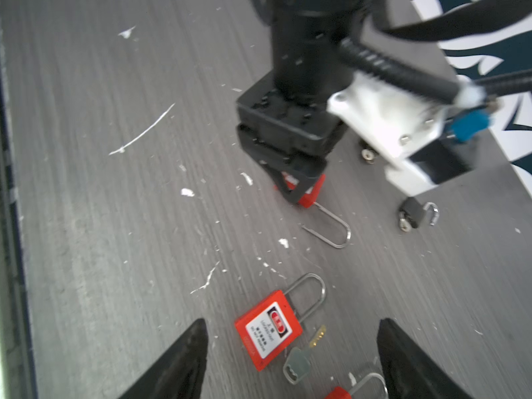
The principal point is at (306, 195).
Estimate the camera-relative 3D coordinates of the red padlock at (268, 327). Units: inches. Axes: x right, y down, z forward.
(-0.8, 3.8, 7.3)
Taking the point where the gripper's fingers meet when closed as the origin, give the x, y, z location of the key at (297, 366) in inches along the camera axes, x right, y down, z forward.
(0.1, 3.4, 4.1)
